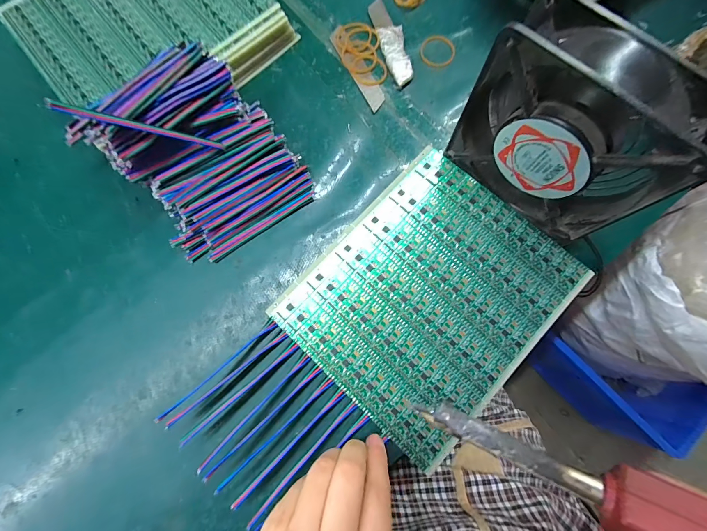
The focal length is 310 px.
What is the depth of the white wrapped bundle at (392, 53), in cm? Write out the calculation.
Endpoints: (386, 26), (402, 87)
Actual span ≈ 5.8 cm
Span in the image = √((402 - 386)² + (87 - 26)²) = 63 px
Depth = focal length · actual span / span in the image = 310 · 5.8 / 63 = 28.5 cm
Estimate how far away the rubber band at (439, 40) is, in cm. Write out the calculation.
Endpoints: (419, 51), (455, 51)
Actual span ≈ 3.4 cm
Span in the image = 455 - 419 = 36 px
Depth = focal length · actual span / span in the image = 310 · 3.4 / 36 = 29.3 cm
